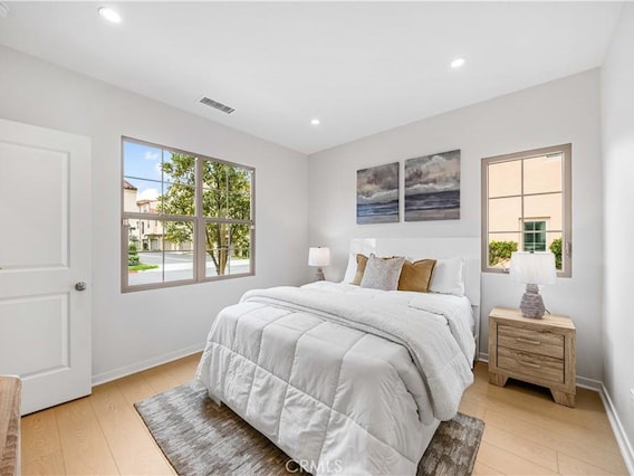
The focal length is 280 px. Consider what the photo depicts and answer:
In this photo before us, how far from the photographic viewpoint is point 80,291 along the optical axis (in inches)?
88.1

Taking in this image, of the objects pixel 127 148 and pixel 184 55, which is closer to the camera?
pixel 184 55

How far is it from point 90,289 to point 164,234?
0.86 m

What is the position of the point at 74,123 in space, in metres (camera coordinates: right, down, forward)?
(-2.06, -0.97, 2.37)

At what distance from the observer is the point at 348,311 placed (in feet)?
5.79

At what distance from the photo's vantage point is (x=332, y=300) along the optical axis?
2017 mm

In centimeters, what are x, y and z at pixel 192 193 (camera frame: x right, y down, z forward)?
(-143, -51, 320)

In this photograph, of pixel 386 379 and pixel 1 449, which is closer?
pixel 1 449

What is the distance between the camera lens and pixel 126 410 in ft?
6.73

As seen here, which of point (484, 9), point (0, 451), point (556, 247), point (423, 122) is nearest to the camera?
point (0, 451)

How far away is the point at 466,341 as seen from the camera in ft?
6.64

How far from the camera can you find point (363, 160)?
3867 mm

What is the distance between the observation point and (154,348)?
2.81 m

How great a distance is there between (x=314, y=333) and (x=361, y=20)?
2.03 meters

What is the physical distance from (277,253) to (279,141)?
1613 millimetres

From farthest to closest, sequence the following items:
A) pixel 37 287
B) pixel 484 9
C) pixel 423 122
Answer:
1. pixel 423 122
2. pixel 37 287
3. pixel 484 9

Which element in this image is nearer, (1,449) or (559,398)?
(1,449)

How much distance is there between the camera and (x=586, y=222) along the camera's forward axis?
235 centimetres

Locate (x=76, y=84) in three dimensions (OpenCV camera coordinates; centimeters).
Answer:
(-205, -131, 237)

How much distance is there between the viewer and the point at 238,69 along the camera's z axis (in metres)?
2.35

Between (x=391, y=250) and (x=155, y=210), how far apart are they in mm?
2670

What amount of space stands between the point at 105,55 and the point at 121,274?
1.83 metres

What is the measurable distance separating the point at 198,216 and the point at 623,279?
366 centimetres
